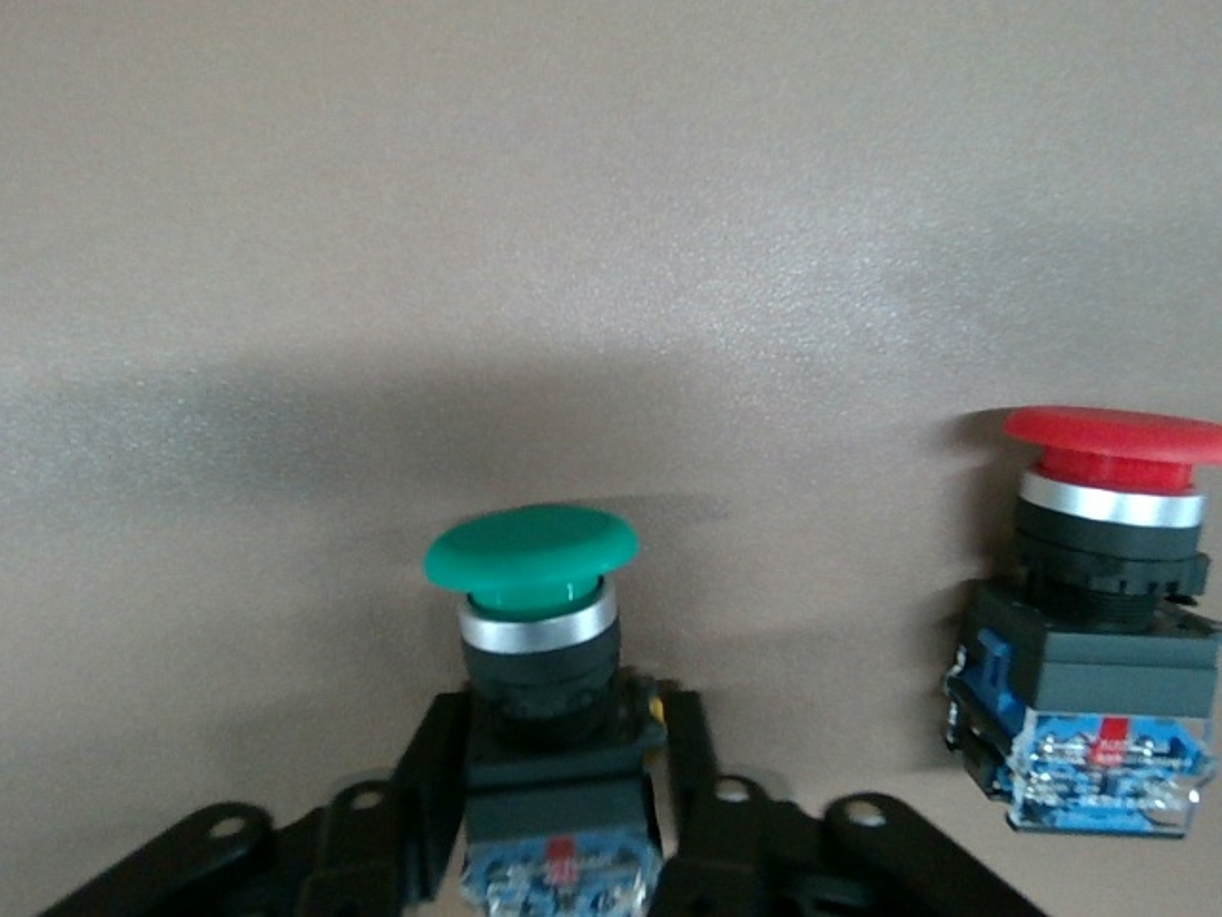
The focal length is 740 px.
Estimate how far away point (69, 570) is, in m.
0.153
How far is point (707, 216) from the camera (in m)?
0.146
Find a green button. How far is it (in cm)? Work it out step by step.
Position in the image: (531, 562)
Endpoints: (435, 582), (637, 542)
Apparent size = sqrt((637 - 435)^2 + (582 - 542)^2) = 206 px
Physical size ≈ 3.6 cm
Distance from the camera = focal length * physical size / apparent size = 740 * 3.6 / 206 = 12.9 cm
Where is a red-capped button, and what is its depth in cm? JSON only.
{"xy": [1096, 447], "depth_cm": 12.6}
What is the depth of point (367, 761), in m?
0.160
